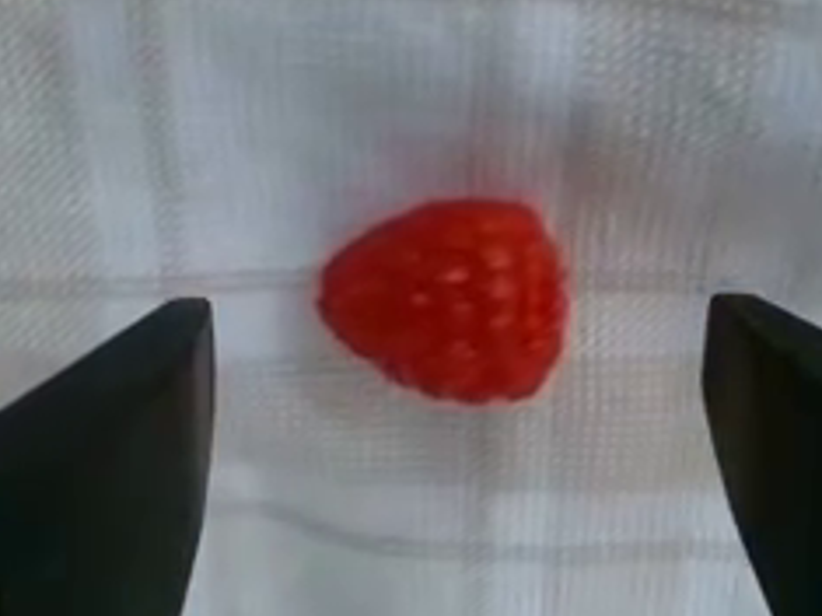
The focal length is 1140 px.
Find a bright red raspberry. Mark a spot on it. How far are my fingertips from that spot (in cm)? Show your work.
Where the fingertips would meet: pixel (477, 343), depth ~ 10.9 cm
Bright red raspberry: pixel (445, 302), depth ~ 12.5 cm
Ahead = object depth - fingertip depth = 12.5 - 10.9 = 1.6 cm
Right of the fingertips ~ -0.2 cm
Down from the fingertips ~ -0.2 cm
Straight-line distance = sqrt(ahead**2 + right**2 + down**2) = sqrt(1.6**2 + (-0.2)**2 + (-0.2)**2) = 1.6 cm
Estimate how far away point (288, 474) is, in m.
0.148
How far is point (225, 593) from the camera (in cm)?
15.6
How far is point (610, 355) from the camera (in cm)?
13.9
